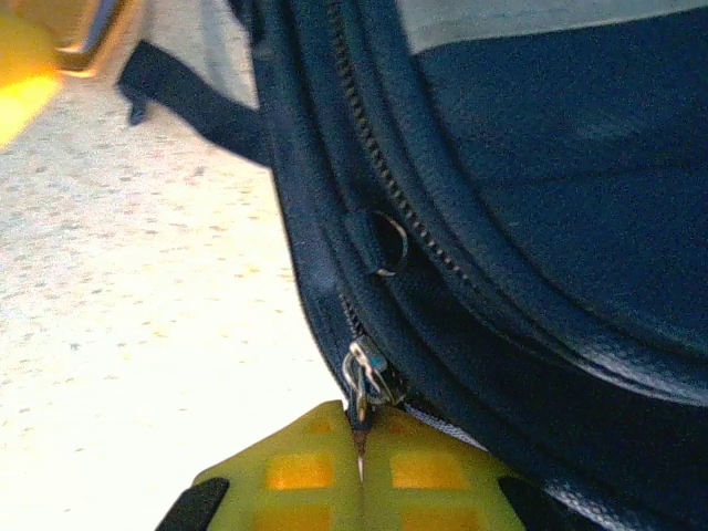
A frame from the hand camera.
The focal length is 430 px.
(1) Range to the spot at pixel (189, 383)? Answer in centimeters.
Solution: 19.3 cm
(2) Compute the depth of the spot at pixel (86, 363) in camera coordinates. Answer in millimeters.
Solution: 205 mm
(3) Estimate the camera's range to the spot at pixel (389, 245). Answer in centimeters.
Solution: 10.1 cm
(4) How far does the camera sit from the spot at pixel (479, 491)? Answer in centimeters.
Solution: 6.2 cm
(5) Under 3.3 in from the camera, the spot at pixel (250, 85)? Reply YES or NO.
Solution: NO
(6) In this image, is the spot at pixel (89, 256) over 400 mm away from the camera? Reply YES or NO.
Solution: NO
